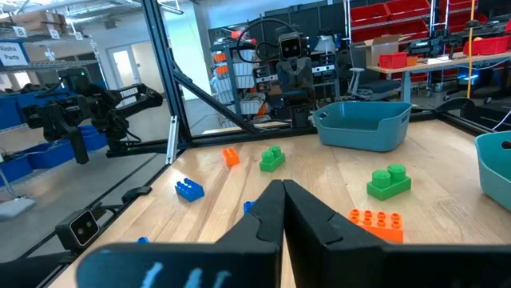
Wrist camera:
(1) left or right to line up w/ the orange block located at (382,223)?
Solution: right
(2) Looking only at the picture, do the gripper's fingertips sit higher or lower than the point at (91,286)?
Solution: Higher.
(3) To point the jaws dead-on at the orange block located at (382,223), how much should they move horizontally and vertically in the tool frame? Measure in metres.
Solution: right 0.141; down 0.143
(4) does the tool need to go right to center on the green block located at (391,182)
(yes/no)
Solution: Yes.
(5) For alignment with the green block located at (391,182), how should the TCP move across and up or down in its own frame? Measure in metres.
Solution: right 0.197; down 0.138
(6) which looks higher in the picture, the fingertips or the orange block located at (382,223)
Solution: The fingertips.
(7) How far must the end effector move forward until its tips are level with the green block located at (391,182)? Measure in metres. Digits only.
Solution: 0.256
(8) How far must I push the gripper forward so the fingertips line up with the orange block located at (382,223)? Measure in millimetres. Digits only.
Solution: 163
